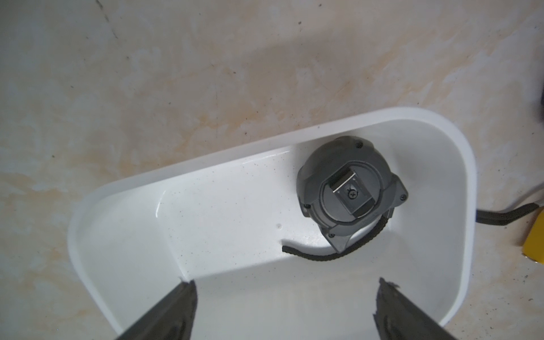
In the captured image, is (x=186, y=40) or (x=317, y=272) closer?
(x=186, y=40)

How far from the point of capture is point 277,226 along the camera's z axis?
0.18 m

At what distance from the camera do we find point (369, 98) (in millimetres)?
150

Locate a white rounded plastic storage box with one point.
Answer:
(206,159)

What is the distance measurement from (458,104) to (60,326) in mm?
449

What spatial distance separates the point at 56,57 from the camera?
13.7cm

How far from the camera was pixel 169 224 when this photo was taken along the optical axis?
0.578 ft

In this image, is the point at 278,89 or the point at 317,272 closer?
the point at 278,89

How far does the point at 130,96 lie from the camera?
0.14 meters

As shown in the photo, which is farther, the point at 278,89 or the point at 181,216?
the point at 181,216

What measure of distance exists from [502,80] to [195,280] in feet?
1.03

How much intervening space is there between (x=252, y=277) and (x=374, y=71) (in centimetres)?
20.3

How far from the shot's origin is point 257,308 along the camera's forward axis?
192mm

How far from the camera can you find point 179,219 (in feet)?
0.58

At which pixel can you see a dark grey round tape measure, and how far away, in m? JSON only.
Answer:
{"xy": [347, 188], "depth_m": 0.128}

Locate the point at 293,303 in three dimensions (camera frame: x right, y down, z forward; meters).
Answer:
(0.015, 0.116, 0.192)

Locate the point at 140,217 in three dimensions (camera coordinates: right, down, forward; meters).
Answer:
(-0.112, 0.028, 0.155)

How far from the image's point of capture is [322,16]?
0.437 ft

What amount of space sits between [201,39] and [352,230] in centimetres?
16.7
